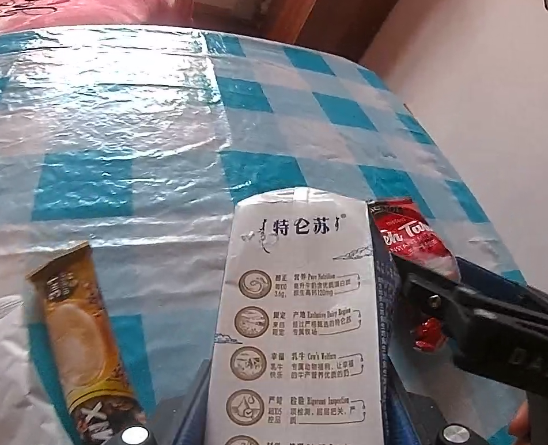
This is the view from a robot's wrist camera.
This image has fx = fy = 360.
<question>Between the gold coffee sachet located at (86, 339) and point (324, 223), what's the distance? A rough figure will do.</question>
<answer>0.10 m</answer>
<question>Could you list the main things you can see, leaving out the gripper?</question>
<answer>white carton, gold sachet, red packet, checkered tablecloth</answer>
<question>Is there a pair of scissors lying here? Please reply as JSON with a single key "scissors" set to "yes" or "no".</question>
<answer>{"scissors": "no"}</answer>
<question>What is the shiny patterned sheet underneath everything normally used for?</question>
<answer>covering and protecting a table</answer>
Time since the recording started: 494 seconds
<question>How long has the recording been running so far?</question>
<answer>The recording has been running for 494 seconds.</answer>
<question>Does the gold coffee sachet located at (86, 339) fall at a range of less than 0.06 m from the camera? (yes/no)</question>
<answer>no</answer>
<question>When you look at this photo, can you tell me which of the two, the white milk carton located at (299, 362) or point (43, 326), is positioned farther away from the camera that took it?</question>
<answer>point (43, 326)</answer>
